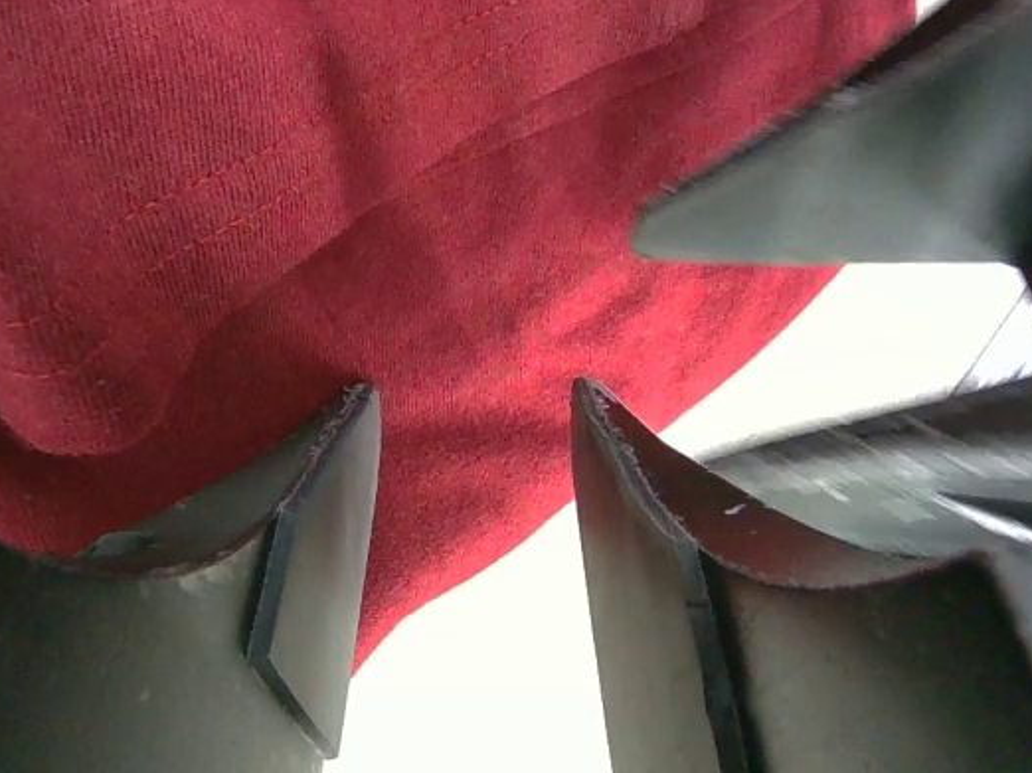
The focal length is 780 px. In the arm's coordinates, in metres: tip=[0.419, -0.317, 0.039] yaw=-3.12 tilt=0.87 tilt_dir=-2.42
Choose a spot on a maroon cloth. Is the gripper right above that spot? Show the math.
Maroon cloth: at (321, 84)
Where the gripper would land: (440, 383)
Offset right in the picture ≈ -0.031 m
Offset up in the picture ≈ 0.061 m
Picture right, in the arm's axes = (cos(yaw), sin(yaw)) = (cos(-3.12), sin(-3.12)) = (-1.000, -0.022)
Picture up, in the arm's axes = (-sin(yaw), cos(yaw)) = (0.022, -1.000)
Move = offset right · picture right + offset up · picture up = -0.031 · (-1.000, -0.022) + 0.061 · (0.022, -1.000) = (0.032, -0.060) m
Target = tip + move = (0.419, -0.317) + (0.032, -0.060) = (0.451, -0.377) m
Length of the move = √(0.032² + (-0.060)²) = 0.068 m
Lined up (within 0.02 m)? 0.068 ≥ 0.02, so no
